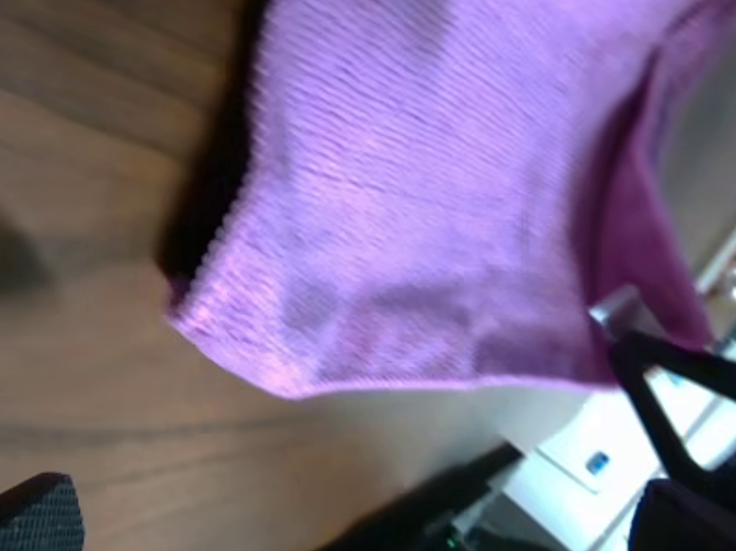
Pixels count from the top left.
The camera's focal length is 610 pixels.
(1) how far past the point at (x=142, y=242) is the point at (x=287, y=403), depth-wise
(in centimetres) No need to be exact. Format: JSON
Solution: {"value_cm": 9}
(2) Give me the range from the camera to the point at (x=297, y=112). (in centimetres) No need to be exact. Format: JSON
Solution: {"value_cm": 12}
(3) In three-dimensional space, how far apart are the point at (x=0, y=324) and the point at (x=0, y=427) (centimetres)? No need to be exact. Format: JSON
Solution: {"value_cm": 3}
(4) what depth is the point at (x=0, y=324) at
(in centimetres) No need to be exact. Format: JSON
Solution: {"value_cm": 11}
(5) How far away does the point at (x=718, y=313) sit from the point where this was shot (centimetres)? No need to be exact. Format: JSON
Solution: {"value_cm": 116}
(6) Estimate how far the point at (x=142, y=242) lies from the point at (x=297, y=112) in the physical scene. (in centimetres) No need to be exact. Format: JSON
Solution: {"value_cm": 4}
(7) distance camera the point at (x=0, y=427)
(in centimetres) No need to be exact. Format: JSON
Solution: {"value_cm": 12}
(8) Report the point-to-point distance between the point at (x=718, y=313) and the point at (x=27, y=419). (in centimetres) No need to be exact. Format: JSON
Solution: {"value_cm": 127}
